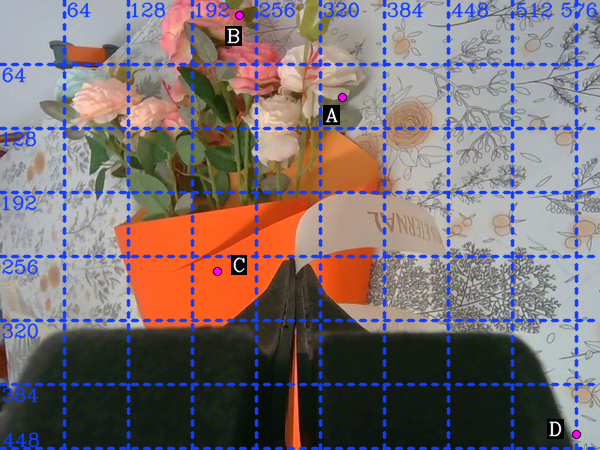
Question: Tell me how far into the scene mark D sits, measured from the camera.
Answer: 23.7 centimetres.

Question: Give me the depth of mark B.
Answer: 31.3 centimetres.

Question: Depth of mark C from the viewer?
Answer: 35.6 centimetres.

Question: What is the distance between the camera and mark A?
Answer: 29.3 centimetres.

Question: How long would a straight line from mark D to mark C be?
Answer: 29.9 centimetres.

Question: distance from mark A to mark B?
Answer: 11.7 centimetres.

